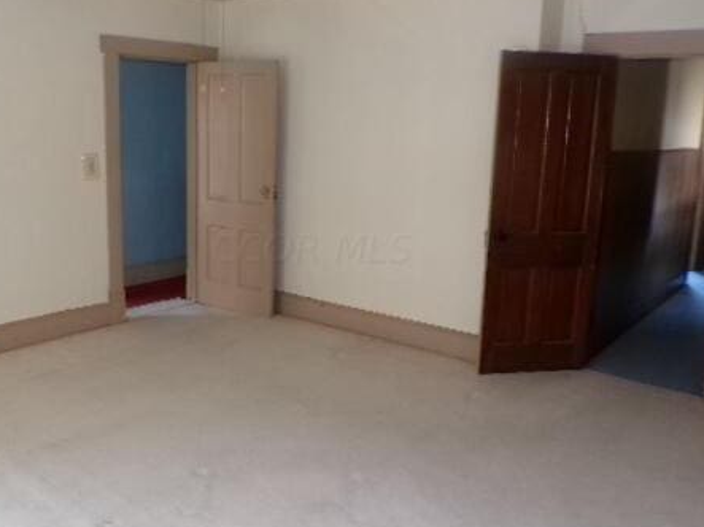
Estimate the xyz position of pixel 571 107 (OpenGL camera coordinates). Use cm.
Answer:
(132, 94, -419)

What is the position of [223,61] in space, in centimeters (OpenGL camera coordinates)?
(-103, 162, -537)

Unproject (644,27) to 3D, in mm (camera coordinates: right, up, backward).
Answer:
(1720, 1394, -4119)

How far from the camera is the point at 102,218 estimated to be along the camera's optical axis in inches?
194

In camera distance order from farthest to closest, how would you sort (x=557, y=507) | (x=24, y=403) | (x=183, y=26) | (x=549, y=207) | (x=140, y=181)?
1. (x=140, y=181)
2. (x=183, y=26)
3. (x=549, y=207)
4. (x=24, y=403)
5. (x=557, y=507)

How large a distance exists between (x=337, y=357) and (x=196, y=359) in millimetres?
938

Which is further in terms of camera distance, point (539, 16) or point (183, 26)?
point (183, 26)

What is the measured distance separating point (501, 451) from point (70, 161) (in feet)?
11.1

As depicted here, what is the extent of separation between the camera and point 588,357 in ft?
15.5

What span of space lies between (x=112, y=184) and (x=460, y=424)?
3013mm

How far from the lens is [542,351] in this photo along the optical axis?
450 cm

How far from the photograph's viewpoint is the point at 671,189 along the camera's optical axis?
612cm

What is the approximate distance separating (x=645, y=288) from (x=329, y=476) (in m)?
3.92

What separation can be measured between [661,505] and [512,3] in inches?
112

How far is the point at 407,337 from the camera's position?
494 centimetres

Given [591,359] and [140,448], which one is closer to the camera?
[140,448]

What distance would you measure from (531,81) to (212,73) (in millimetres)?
2526

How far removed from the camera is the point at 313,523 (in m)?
2.73

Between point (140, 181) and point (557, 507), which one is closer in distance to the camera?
point (557, 507)

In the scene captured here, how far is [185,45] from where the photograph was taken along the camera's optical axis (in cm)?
523

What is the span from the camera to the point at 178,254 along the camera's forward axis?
22.4 ft

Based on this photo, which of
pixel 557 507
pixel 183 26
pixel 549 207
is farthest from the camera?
pixel 183 26

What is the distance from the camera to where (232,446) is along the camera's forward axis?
329 centimetres
